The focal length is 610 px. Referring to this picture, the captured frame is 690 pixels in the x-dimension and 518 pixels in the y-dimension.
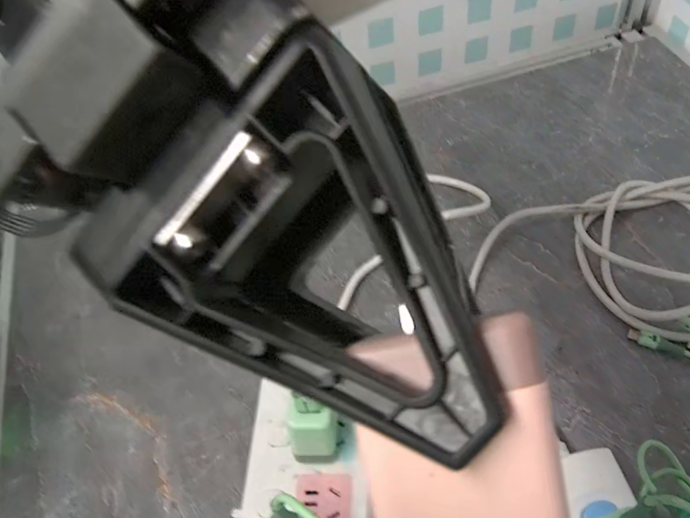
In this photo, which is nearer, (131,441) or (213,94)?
(213,94)

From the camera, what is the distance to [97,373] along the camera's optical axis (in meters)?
0.481

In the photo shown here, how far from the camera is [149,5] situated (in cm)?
10.7

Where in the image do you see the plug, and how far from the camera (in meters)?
(461, 471), 0.123 meters

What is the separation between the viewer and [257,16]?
11.3cm

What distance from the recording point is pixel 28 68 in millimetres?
110

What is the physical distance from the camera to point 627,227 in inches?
20.18

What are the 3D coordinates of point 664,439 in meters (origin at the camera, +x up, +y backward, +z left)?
(-0.113, -0.398, -0.215)

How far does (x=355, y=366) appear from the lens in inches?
4.79

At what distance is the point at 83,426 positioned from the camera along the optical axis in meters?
0.454

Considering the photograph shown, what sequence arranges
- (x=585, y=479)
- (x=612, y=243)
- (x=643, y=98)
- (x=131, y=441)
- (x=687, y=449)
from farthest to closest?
(x=643, y=98) → (x=612, y=243) → (x=131, y=441) → (x=687, y=449) → (x=585, y=479)

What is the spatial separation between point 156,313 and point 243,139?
0.036 m

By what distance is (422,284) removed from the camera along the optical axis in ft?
0.384

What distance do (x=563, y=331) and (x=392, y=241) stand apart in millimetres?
379

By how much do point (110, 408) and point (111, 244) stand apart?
14.72 inches

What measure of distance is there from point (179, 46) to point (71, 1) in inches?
0.71

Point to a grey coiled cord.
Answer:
(674,249)

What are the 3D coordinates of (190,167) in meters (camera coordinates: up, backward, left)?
(0.016, -0.119, 0.029)
